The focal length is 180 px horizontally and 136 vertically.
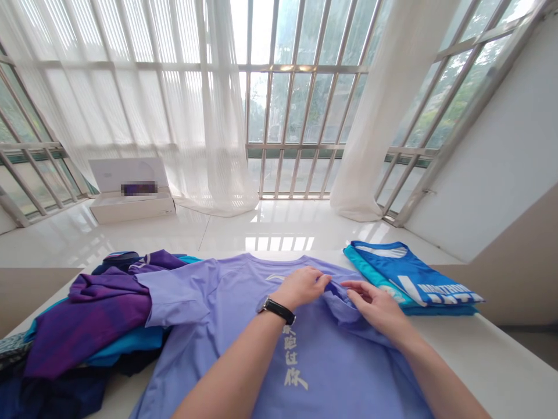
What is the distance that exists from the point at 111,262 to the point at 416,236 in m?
1.149

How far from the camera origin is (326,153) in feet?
3.782

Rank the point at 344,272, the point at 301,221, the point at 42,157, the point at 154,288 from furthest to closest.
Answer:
the point at 301,221 > the point at 42,157 > the point at 344,272 > the point at 154,288

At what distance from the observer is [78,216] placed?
0.940m

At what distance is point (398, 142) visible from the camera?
934 millimetres

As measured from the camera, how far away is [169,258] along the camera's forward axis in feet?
1.365

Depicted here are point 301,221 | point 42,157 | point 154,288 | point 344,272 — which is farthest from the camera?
point 301,221

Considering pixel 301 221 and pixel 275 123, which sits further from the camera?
pixel 301 221

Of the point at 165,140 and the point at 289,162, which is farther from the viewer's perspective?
the point at 289,162

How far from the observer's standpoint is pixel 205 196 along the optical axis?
3.217ft

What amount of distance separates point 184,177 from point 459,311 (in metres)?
1.155

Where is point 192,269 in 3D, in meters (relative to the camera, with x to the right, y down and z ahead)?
(-0.214, 0.195, 0.411)

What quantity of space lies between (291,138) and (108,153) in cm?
101.5

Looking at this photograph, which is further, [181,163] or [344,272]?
[181,163]

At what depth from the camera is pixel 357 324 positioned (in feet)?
1.209

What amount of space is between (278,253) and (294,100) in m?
1.384

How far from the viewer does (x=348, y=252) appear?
1.876 ft

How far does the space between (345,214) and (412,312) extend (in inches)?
25.32

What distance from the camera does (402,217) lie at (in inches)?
37.95

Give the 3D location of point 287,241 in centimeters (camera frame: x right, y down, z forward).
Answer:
(5.3, 34.4, 150.6)

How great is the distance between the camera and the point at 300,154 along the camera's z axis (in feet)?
3.504

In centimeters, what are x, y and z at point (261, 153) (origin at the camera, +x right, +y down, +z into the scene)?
(-10.4, -41.6, 102.0)

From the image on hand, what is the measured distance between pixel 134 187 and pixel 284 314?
1.111 meters
